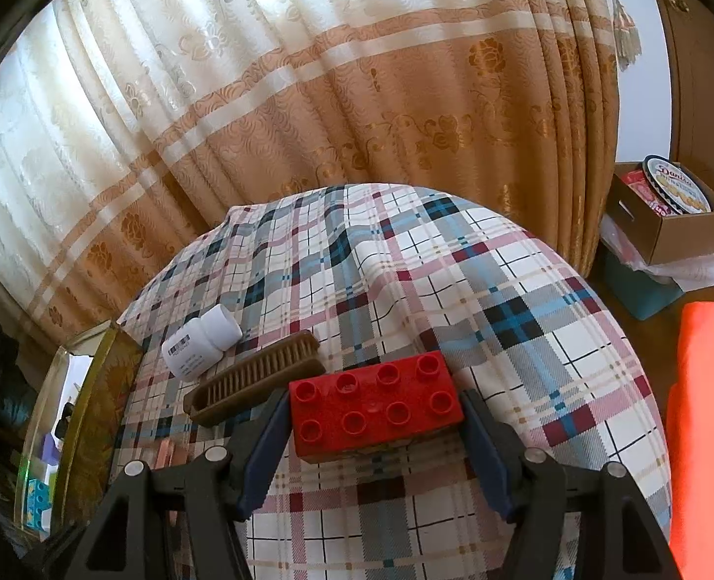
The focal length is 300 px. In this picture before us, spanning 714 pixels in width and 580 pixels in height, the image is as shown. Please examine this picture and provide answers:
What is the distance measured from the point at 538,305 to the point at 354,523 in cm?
12.6

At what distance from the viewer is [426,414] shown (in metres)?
0.096

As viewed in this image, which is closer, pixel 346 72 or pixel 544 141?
pixel 346 72

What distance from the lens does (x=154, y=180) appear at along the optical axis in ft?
1.477

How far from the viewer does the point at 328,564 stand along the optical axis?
0.274ft

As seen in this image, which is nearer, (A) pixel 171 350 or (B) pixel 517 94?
(A) pixel 171 350

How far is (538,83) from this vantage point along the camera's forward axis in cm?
36.3

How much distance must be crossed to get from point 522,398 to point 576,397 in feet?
0.075

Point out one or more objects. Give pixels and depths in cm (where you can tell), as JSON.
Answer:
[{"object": "brush", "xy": [257, 377], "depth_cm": 15.7}, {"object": "cardboard box", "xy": [675, 213]}, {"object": "red eight-stud brick", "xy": [375, 407], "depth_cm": 10.1}, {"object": "bottle", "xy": [201, 340], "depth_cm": 17.8}]

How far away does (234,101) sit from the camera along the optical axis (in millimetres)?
384

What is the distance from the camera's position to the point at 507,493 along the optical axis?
5.6 cm

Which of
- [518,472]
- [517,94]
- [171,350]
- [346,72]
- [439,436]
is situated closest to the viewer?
[518,472]

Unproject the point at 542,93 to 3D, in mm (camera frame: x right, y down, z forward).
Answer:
(314, -356, 371)

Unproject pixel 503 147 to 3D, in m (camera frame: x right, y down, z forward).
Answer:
(0.303, -0.310, 0.536)

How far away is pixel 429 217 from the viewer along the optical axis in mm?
201

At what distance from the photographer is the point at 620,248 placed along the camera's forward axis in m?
0.528

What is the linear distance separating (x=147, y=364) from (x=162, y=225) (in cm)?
43.0

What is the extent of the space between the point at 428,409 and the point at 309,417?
0.043m
